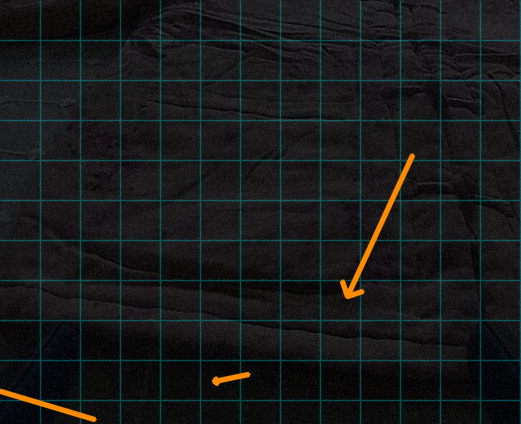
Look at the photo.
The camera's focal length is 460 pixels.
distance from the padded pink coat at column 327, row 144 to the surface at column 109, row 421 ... 25 centimeters
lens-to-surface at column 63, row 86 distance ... 43 centimeters
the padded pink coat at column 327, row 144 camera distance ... 35 centimeters
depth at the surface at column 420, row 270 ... 28 centimeters
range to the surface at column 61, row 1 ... 47 centimeters
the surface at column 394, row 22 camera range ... 50 centimeters
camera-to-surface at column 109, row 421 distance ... 22 centimeters
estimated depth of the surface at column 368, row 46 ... 46 centimeters
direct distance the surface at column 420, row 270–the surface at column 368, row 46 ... 28 centimeters
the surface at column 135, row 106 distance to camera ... 36 centimeters
